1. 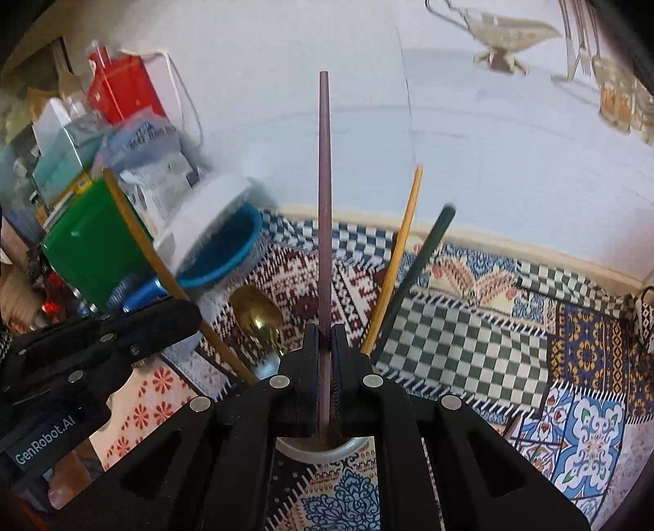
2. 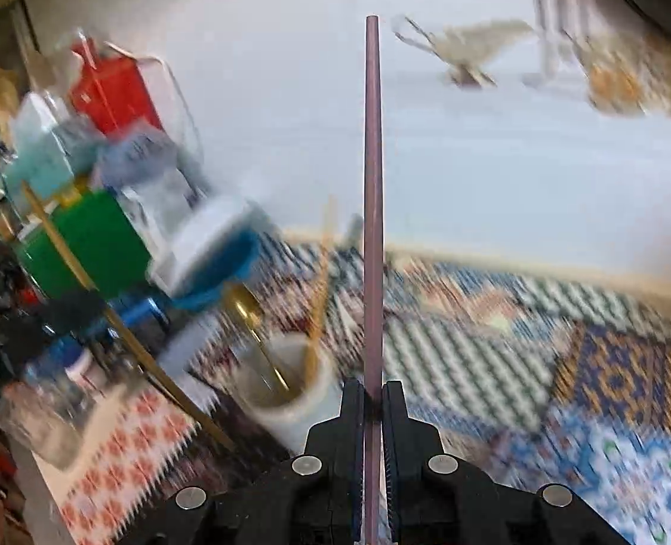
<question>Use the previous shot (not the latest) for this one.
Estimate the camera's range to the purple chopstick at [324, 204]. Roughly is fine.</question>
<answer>The purple chopstick at [324, 204] sits about 13 centimeters away.</answer>
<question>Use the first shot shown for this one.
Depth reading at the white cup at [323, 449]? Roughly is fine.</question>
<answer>Approximately 14 centimeters.</answer>
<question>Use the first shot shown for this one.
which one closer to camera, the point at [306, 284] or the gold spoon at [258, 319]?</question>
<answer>Looks like the gold spoon at [258, 319].</answer>
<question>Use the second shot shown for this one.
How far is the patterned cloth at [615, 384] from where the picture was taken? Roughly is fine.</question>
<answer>It's about 28 centimeters away.</answer>
